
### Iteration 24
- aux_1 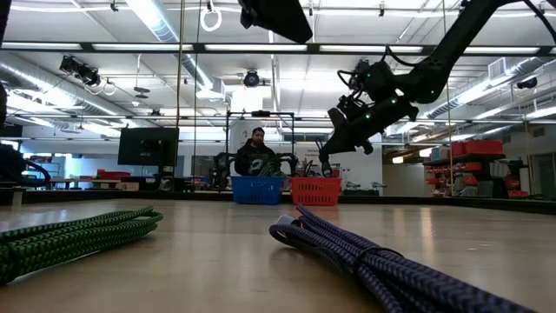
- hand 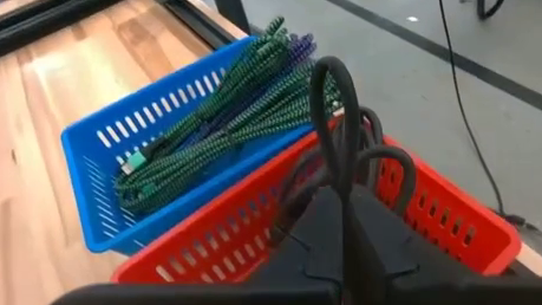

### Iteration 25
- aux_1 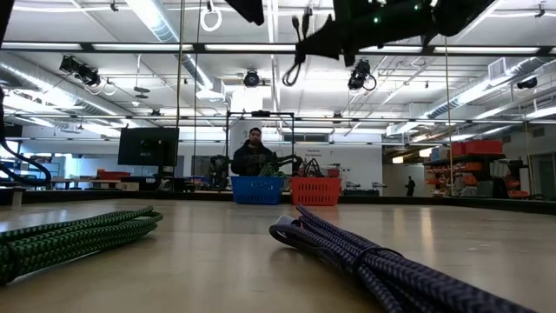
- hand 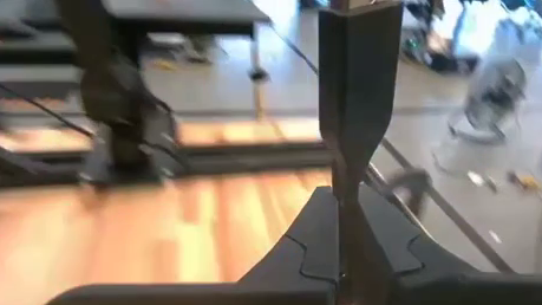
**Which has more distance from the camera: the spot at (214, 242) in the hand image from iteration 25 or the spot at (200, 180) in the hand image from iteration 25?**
spot at (200, 180) in the hand image from iteration 25

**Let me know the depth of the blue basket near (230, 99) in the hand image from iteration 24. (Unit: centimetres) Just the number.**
24.5

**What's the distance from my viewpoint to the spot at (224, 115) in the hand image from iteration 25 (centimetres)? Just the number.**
284.3

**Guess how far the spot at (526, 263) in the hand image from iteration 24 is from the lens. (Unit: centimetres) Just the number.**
17.9

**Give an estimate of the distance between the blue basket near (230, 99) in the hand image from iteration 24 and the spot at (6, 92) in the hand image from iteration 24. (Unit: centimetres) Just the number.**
32.1

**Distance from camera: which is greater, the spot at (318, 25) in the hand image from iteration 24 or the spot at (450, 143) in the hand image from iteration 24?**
spot at (318, 25) in the hand image from iteration 24

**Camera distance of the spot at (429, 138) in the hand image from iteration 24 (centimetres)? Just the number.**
132.1

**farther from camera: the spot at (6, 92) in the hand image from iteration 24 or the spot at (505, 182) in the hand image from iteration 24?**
spot at (505, 182) in the hand image from iteration 24

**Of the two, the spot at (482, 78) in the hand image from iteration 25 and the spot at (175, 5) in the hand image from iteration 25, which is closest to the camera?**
spot at (175, 5) in the hand image from iteration 25

